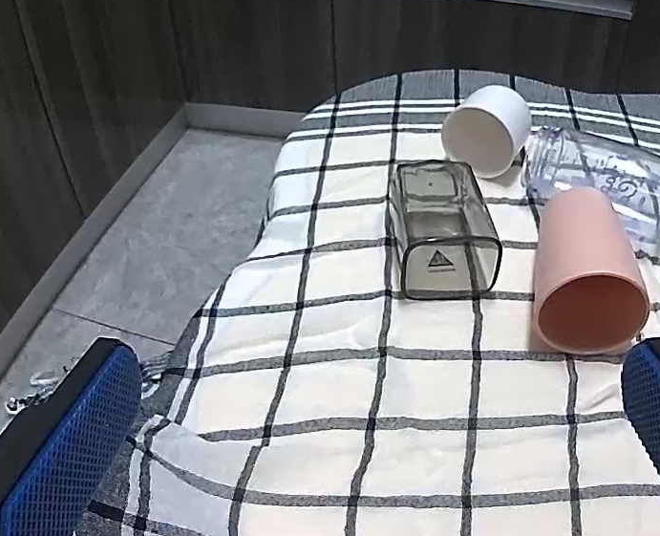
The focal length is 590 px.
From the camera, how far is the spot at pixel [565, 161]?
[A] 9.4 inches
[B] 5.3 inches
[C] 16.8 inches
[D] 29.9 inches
C
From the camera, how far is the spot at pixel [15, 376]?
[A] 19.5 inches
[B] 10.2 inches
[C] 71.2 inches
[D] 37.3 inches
D
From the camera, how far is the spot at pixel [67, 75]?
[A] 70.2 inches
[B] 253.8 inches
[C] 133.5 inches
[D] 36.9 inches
D
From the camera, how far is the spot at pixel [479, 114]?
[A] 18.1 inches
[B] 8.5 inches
A
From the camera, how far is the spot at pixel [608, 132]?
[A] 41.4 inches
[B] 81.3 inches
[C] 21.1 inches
C
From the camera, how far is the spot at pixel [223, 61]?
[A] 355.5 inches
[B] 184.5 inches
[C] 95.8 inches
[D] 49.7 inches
D
